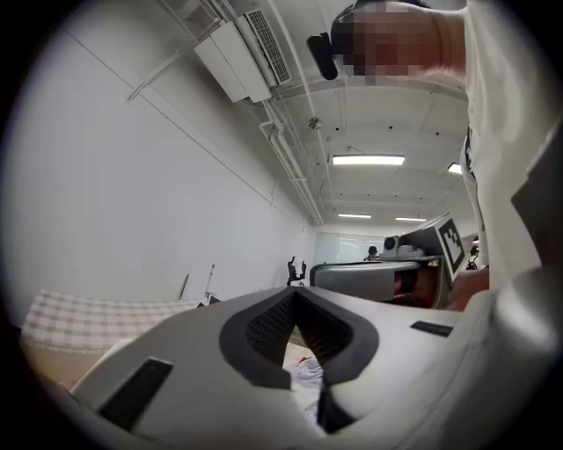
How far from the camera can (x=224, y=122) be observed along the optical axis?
1.41m

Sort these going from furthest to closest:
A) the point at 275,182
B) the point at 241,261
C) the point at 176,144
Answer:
the point at 275,182
the point at 241,261
the point at 176,144

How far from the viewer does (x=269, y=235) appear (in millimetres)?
2607

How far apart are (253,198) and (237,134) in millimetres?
1018

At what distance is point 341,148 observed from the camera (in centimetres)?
247.3

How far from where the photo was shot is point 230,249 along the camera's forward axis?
1.73 meters

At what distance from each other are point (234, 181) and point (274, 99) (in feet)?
4.16

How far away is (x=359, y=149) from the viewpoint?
239.2cm

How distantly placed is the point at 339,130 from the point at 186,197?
264.0cm

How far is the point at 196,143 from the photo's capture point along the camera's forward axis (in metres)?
1.15

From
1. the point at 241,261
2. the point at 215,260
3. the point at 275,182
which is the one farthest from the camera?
the point at 275,182

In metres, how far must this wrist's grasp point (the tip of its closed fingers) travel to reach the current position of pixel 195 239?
1.56

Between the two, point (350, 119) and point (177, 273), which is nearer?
point (177, 273)

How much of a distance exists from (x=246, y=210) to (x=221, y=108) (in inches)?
58.73

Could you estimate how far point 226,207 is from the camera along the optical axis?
1.65 meters

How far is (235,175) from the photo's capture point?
1721 millimetres

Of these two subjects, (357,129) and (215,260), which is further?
(357,129)

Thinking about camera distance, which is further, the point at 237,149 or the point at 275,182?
the point at 275,182

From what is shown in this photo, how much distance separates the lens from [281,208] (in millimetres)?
2918

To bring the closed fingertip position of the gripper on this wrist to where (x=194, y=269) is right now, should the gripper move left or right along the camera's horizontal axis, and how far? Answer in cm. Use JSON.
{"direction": "left", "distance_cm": 105.7}

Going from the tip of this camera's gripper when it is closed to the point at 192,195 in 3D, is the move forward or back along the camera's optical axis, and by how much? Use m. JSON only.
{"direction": "forward", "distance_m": 1.091}

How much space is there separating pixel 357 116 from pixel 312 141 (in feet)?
3.28

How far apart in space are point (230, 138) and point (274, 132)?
0.63 metres

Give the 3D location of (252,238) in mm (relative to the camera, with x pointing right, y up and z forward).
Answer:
(-610, -277, 2175)

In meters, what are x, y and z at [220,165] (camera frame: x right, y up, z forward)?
(-0.862, 0.710, 1.481)

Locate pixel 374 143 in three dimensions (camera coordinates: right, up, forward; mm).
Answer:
(1675, 1553, 2133)

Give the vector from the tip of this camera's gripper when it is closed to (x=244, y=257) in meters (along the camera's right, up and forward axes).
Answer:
(-0.721, -0.515, 1.891)
